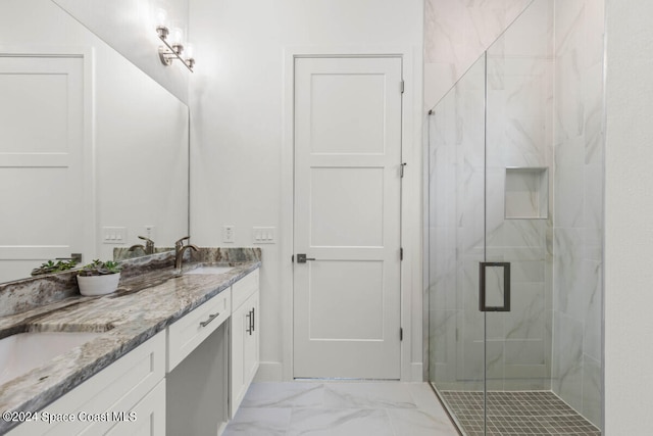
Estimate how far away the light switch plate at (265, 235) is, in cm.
258.0
